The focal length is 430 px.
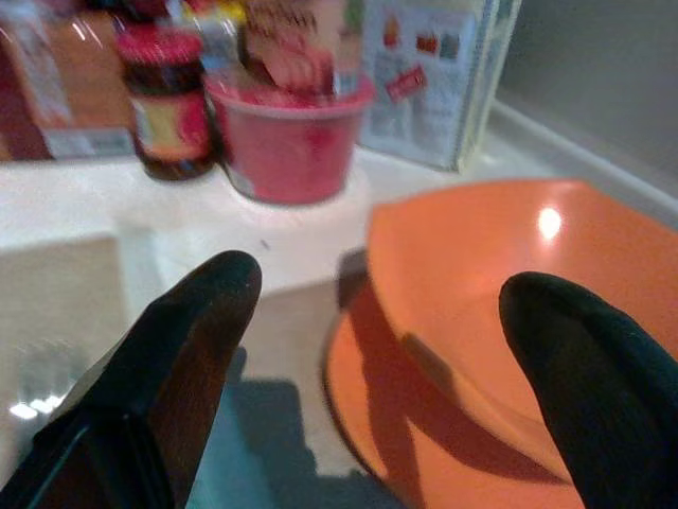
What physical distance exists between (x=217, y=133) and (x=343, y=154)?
11.7 cm

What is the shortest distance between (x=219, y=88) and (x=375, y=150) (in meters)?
0.17

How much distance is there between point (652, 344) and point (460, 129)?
340 mm

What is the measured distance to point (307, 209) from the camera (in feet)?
1.14

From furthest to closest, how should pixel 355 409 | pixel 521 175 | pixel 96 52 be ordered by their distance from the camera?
pixel 521 175, pixel 96 52, pixel 355 409

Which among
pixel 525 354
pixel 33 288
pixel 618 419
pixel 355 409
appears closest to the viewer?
pixel 618 419

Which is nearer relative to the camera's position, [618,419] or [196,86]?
[618,419]

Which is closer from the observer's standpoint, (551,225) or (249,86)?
(551,225)

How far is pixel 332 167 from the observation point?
32.3 cm

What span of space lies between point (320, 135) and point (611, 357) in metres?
0.26

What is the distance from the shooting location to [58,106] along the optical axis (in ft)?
1.08

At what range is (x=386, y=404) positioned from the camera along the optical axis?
194 mm

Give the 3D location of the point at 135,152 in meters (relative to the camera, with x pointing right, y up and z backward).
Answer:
(-0.179, 0.088, -0.365)

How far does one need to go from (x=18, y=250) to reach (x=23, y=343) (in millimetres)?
91

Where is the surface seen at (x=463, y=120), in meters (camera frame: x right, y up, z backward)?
(0.105, 0.117, -0.371)

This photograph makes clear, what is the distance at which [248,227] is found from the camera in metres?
0.32

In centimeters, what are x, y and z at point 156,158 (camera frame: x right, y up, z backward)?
(-15.0, 7.7, -34.0)

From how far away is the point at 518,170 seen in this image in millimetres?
424

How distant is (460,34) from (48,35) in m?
0.30

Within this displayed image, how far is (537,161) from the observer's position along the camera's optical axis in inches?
17.22

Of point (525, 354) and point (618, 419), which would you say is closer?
point (618, 419)

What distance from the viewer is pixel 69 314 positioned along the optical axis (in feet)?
0.78

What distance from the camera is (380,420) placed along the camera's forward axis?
0.616 feet
